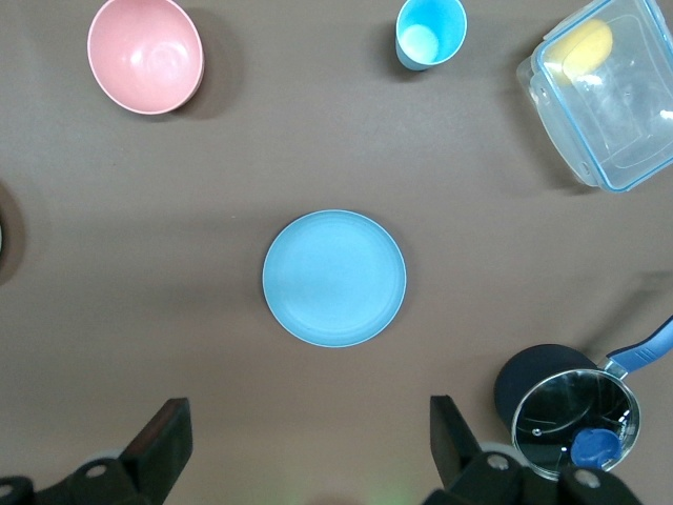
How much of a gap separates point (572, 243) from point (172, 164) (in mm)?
568

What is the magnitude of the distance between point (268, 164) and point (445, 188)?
0.244 m

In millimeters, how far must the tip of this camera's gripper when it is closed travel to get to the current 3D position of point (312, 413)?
510

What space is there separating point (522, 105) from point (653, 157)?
0.541 ft

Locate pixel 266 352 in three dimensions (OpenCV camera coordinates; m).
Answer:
(-0.109, 0.149, 0.614)

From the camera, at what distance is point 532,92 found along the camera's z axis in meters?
0.485

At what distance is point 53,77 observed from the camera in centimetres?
53.1

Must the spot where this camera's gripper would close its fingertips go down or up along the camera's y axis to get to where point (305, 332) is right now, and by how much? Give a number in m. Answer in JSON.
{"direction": "down", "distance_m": 0.055}

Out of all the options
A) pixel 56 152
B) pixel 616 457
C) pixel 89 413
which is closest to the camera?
pixel 616 457

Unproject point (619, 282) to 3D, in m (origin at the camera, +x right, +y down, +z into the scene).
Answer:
(0.406, 0.041, 0.583)

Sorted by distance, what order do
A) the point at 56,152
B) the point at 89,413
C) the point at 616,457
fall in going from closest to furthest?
1. the point at 616,457
2. the point at 56,152
3. the point at 89,413

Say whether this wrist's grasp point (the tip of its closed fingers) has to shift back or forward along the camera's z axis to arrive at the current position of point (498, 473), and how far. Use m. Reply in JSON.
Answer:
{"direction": "back", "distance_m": 0.065}

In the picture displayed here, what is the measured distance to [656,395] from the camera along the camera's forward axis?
0.618m

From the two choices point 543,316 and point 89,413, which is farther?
point 89,413

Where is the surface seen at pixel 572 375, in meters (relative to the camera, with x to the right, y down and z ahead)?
(0.309, 0.160, 0.534)

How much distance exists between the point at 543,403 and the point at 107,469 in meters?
0.587

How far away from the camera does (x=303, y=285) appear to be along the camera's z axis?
0.587 m

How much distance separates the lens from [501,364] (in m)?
0.614

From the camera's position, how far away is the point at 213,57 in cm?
52.4

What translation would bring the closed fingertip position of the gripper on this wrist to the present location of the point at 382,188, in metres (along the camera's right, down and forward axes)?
(0.070, -0.149, 0.396)

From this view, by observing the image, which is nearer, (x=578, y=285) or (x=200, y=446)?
(x=578, y=285)

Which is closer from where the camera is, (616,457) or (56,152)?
(616,457)

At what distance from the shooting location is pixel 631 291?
58.6cm

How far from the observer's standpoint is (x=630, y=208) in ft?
1.836

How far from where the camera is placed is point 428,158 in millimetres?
550

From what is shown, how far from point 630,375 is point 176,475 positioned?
2.286ft

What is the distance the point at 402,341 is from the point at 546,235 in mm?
255
